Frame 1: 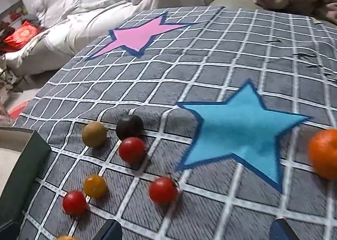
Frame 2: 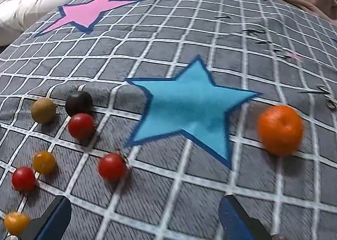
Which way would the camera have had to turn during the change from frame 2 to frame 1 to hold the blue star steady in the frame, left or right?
right
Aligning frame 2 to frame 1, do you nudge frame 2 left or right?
right
